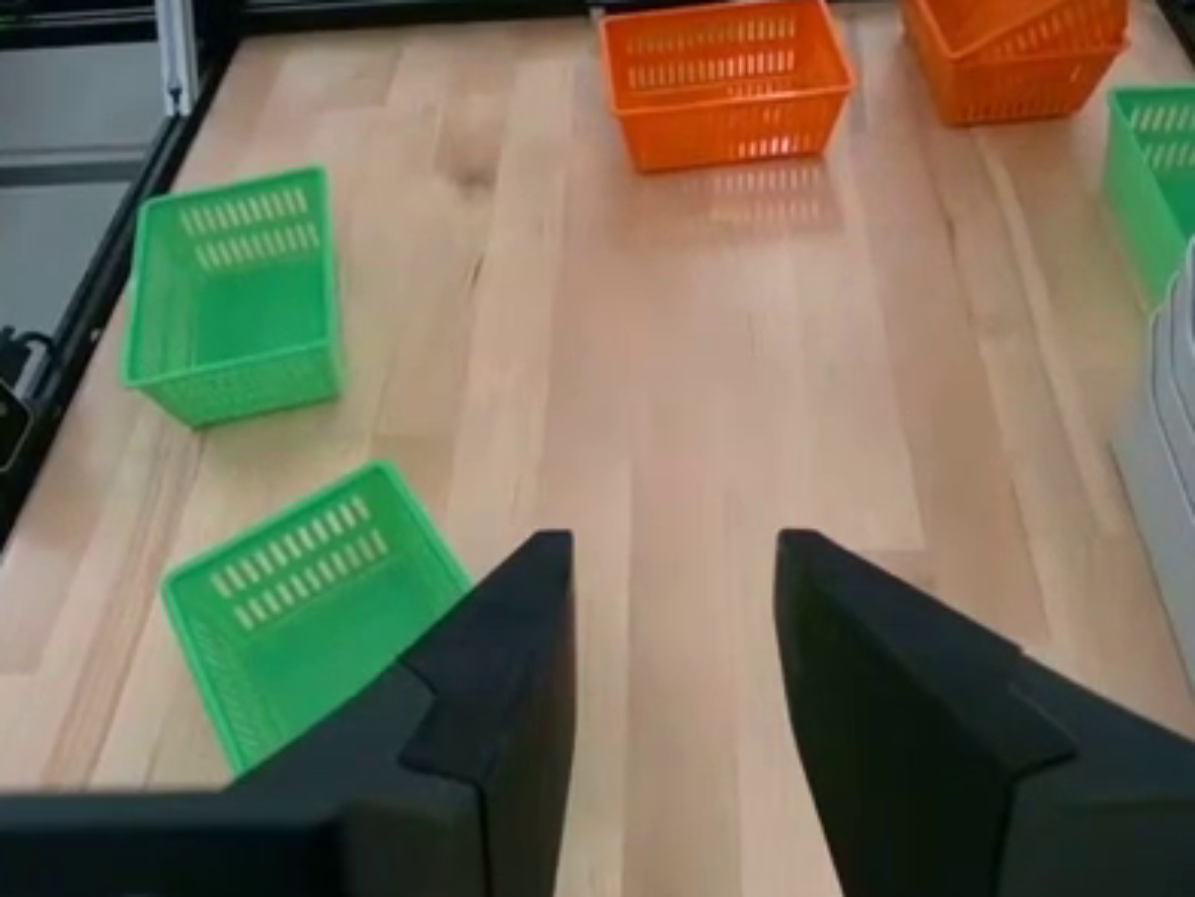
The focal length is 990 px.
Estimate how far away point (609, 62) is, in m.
0.658
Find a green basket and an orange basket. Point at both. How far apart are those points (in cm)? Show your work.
Green basket: at (229, 326), depth ≈ 60.4 cm
Orange basket: at (716, 117), depth ≈ 62.8 cm
Difference across the image ≈ 33.1 cm
Depth difference = 62.8 − 60.4 = 2.4 cm
Total distance = √(difference across the image² + depth difference²) = √(33.1² + 2.4²) = 33.2 cm
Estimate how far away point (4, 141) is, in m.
2.100
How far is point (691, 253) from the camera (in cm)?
61.2
